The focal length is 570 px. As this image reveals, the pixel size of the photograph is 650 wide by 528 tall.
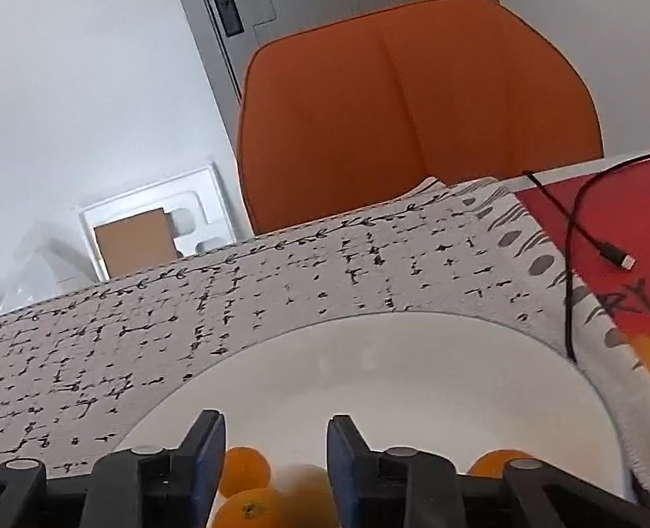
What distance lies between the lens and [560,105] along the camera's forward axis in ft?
2.227

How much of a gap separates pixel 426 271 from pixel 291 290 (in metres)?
0.094

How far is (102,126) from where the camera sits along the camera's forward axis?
5.325 ft

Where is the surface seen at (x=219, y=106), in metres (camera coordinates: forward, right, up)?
(1.617, -0.300, 0.461)

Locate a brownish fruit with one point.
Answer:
(306, 499)

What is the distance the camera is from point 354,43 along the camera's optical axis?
735 mm

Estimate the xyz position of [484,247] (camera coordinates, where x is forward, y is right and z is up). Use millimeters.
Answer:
(379, 108, 12)

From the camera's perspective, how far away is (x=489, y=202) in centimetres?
43.9

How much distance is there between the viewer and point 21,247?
1.758 m

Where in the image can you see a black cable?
[567,262]

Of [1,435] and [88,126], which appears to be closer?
[1,435]

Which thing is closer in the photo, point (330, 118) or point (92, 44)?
point (330, 118)

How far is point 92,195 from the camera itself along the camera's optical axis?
1706 mm

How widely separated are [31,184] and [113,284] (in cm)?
140.8

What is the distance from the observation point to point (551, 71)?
2.233ft

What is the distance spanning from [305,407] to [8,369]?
0.290 metres

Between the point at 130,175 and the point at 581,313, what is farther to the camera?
the point at 130,175

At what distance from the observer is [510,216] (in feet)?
1.309

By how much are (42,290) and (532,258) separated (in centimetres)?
157.7
